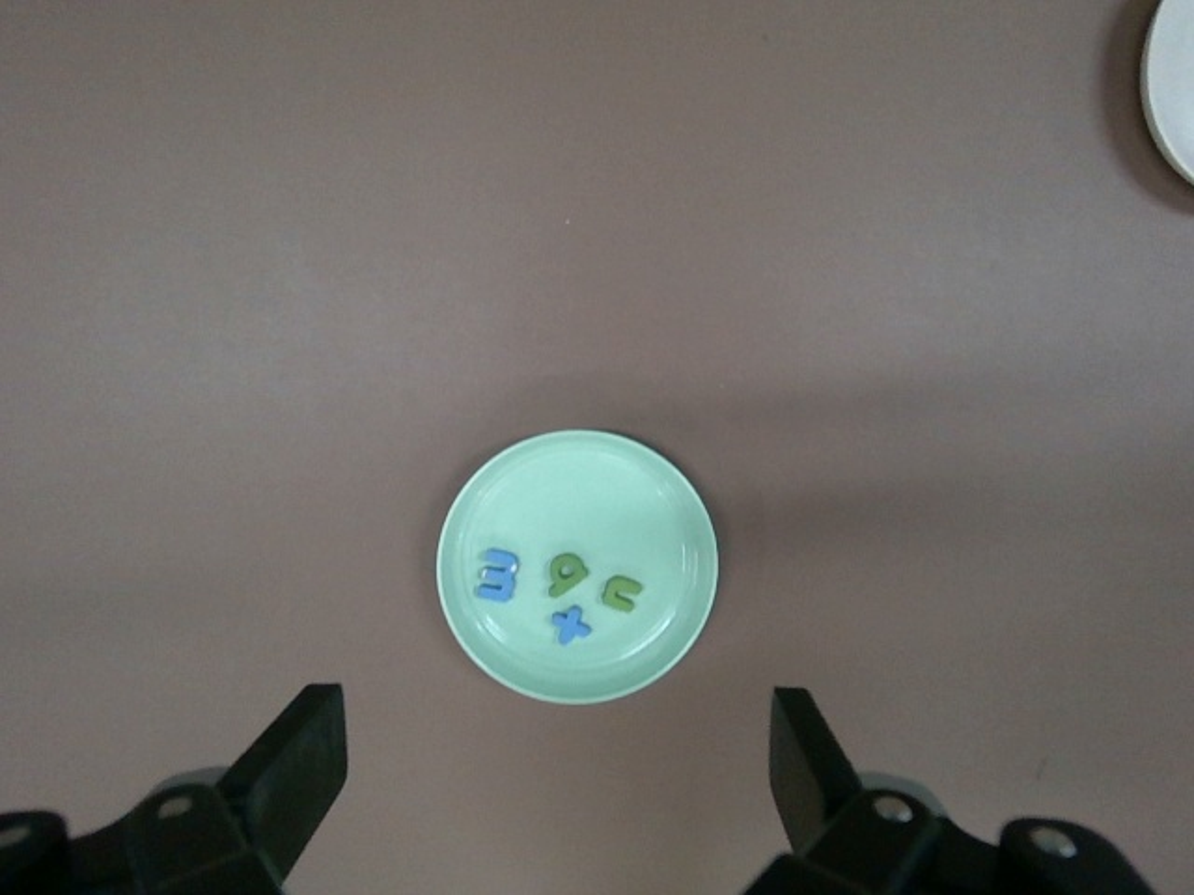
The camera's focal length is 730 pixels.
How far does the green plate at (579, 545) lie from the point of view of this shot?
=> It's roughly 53.6 centimetres from the lens.
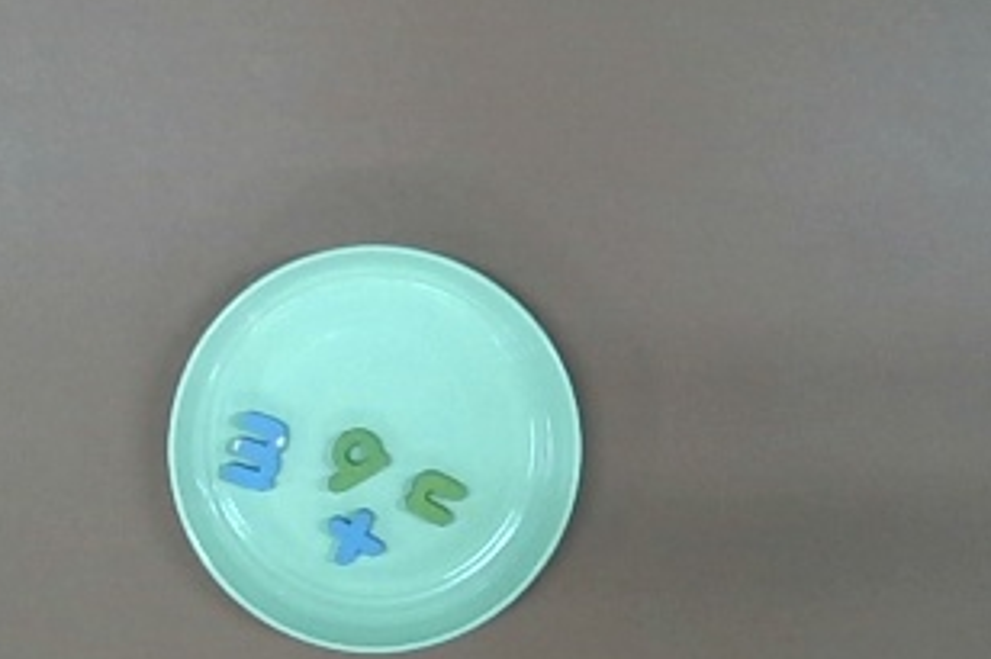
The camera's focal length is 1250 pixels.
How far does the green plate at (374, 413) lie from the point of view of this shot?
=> It's roughly 62.5 centimetres from the lens.
